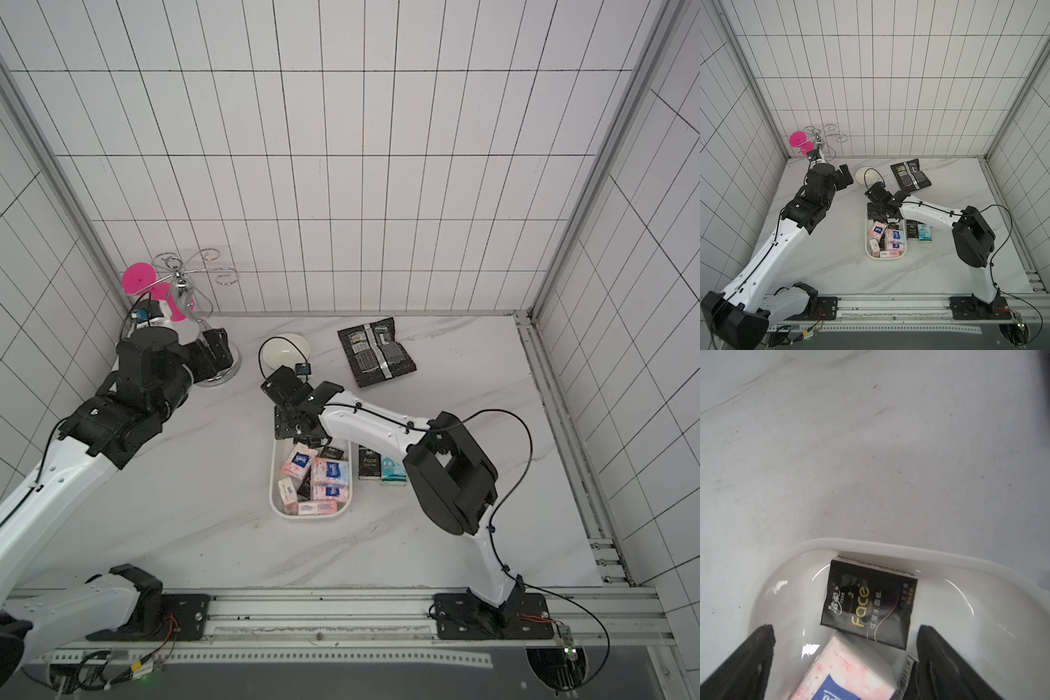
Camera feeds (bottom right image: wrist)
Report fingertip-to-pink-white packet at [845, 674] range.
56 millimetres
